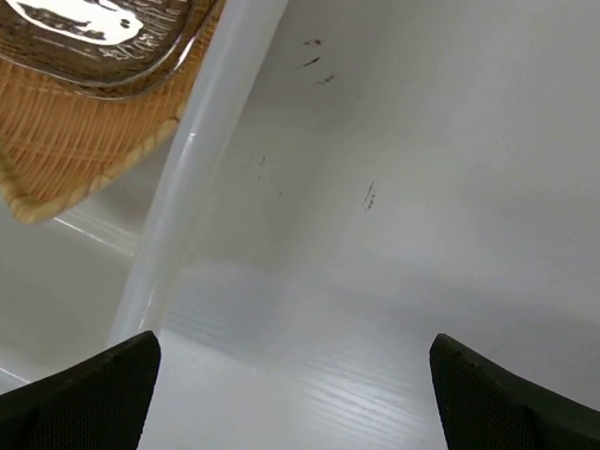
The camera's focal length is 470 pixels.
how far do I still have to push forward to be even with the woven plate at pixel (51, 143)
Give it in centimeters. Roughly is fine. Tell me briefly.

Around 15 cm forward.

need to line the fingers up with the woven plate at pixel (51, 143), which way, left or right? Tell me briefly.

That's left.

